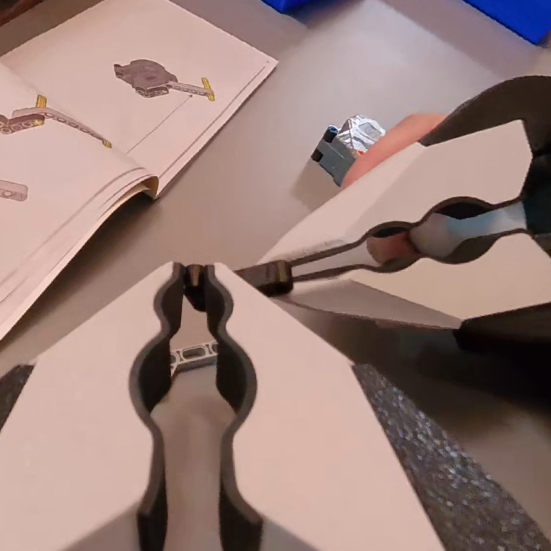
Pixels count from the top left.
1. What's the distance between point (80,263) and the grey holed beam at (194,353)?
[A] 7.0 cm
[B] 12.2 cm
A
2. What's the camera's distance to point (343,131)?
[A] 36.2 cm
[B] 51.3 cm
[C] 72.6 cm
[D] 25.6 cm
A
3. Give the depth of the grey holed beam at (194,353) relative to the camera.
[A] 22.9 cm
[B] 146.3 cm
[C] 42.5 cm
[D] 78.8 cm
A
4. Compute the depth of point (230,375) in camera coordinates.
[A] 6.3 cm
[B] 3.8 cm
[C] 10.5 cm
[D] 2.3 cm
C
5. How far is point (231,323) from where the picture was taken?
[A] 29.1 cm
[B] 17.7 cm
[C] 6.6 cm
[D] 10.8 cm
D
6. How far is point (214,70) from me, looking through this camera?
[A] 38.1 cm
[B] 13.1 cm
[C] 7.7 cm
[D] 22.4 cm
A
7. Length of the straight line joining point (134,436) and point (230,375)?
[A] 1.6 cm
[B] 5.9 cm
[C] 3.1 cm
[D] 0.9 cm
C
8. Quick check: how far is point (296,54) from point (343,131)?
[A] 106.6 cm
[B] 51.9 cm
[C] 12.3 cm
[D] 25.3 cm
C
